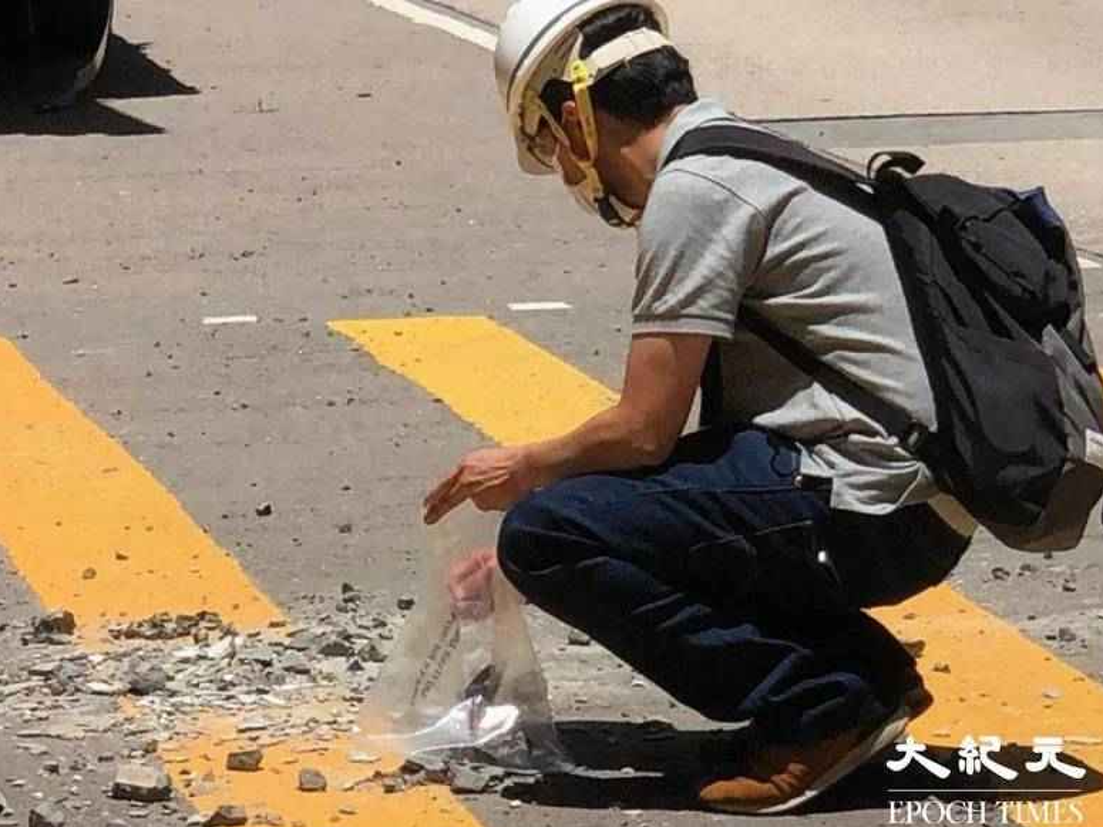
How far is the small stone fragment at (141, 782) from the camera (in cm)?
928.6
